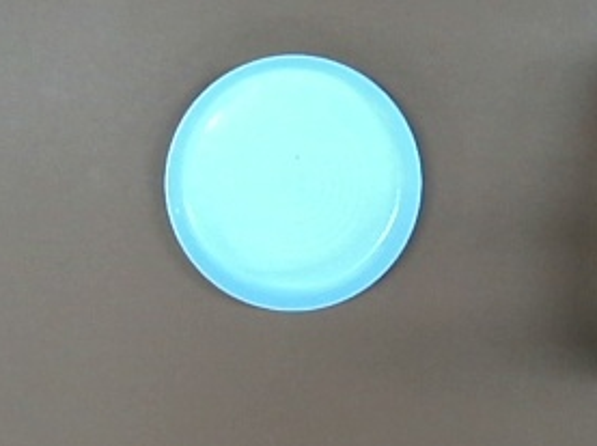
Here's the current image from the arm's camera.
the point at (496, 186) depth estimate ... 63 centimetres
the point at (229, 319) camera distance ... 64 centimetres
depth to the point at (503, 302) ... 64 centimetres
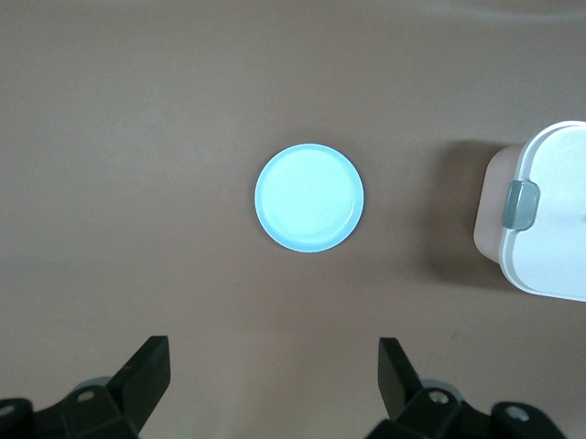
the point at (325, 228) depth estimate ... 62 centimetres
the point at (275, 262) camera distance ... 64 centimetres
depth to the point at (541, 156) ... 46 centimetres
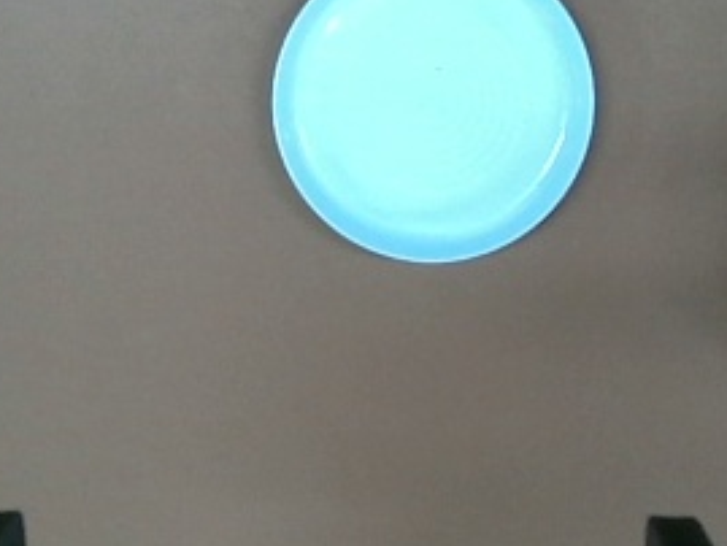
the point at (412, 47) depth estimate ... 60 centimetres
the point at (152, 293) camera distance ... 65 centimetres
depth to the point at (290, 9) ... 61 centimetres
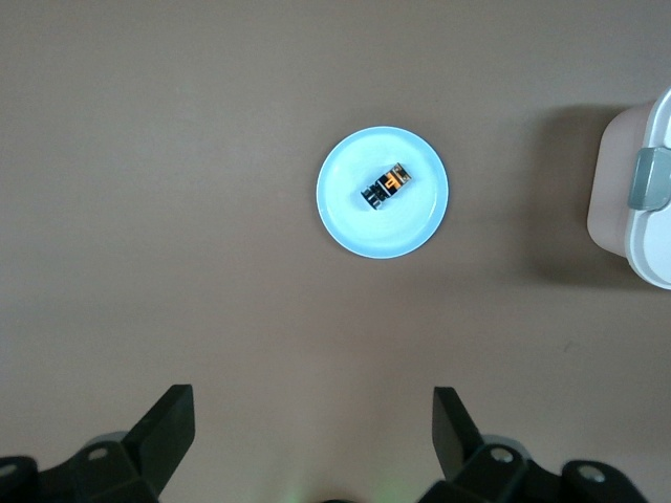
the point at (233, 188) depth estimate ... 60 centimetres
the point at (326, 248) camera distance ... 61 centimetres
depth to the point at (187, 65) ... 57 centimetres
